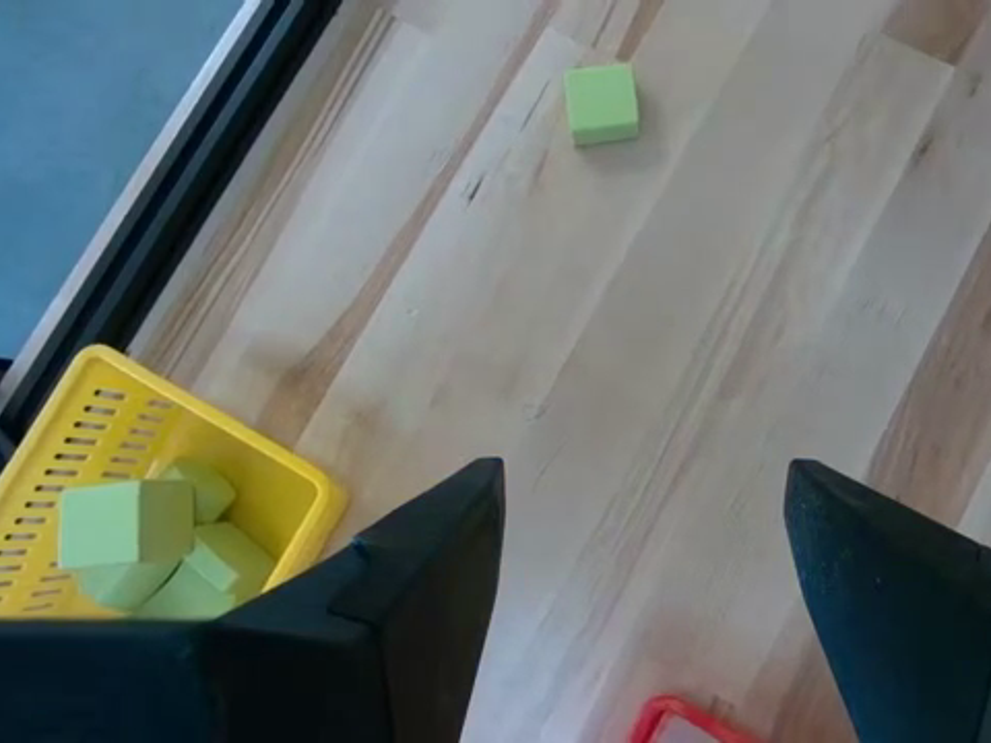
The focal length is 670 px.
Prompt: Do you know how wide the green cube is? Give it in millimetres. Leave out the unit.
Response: 31

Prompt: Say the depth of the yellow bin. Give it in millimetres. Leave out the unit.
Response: 298

